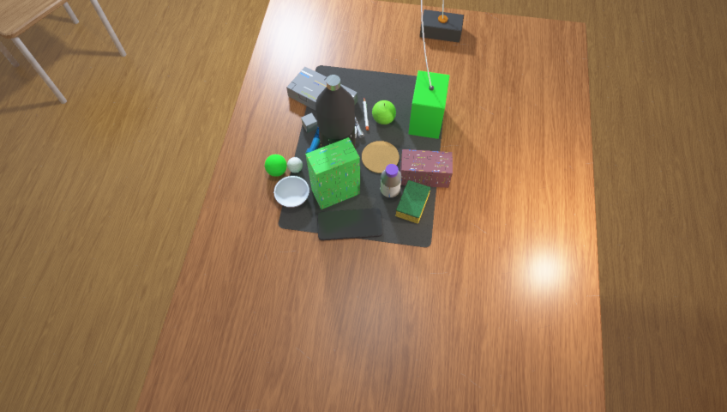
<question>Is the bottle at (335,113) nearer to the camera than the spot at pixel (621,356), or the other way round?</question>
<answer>bottle at (335,113)</answer>
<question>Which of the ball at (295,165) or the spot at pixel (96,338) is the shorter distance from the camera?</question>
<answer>ball at (295,165)</answer>
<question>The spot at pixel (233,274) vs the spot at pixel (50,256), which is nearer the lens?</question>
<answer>spot at pixel (233,274)</answer>
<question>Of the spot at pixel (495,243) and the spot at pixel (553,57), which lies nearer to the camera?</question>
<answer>spot at pixel (495,243)</answer>
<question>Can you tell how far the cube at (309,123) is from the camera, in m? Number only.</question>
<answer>1.44</answer>
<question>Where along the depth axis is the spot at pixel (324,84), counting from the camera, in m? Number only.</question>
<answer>1.49</answer>
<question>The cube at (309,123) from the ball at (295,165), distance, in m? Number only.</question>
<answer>0.14</answer>
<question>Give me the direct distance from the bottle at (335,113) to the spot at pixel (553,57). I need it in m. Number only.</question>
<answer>0.77</answer>
